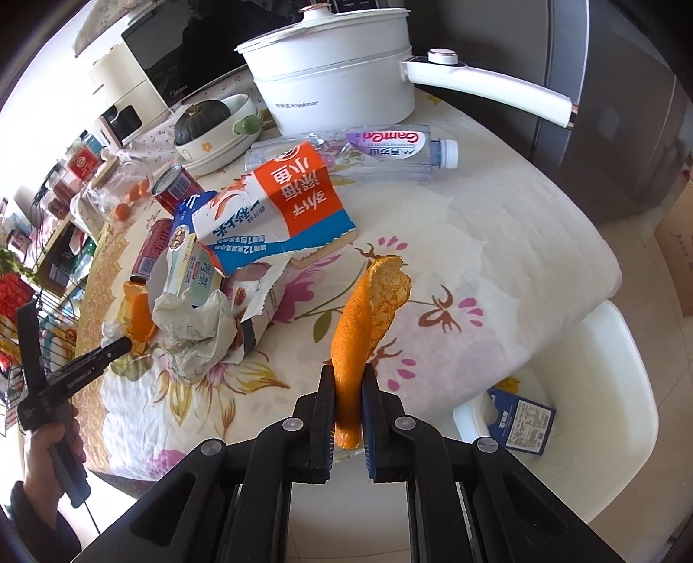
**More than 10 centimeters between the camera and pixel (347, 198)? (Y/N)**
Y

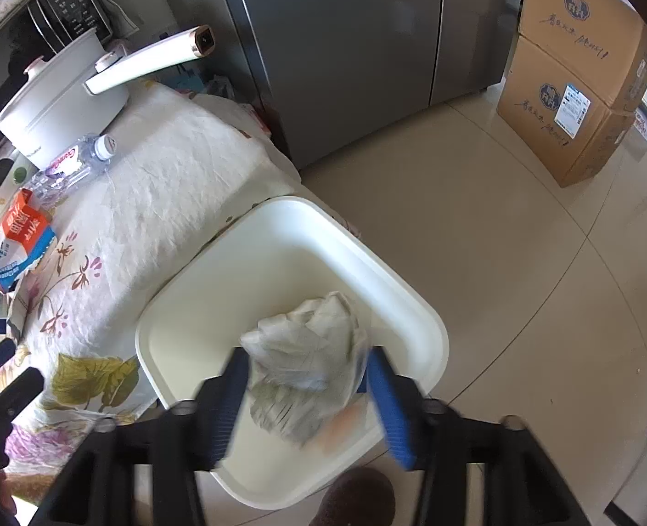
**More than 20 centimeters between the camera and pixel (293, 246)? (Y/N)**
Y

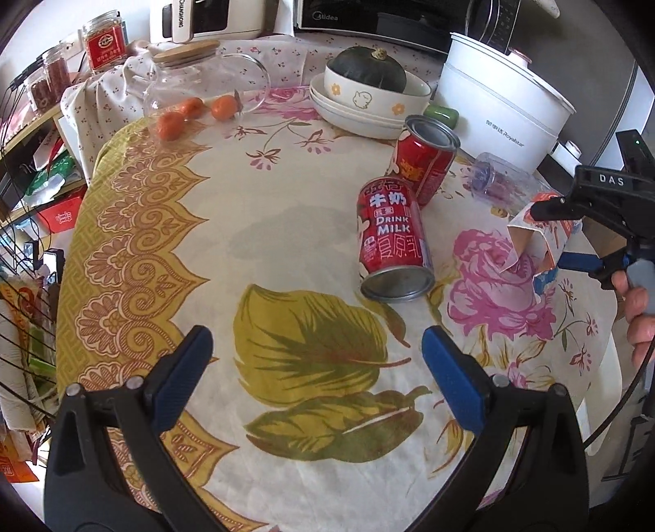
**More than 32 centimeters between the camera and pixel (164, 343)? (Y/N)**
N

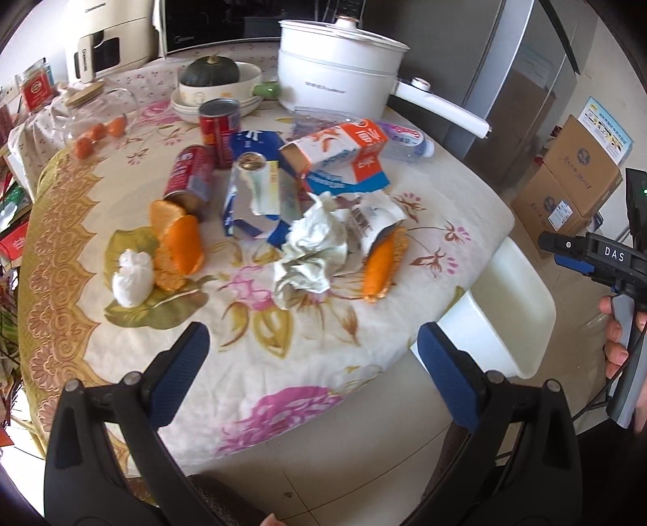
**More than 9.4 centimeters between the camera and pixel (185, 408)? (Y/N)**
Y

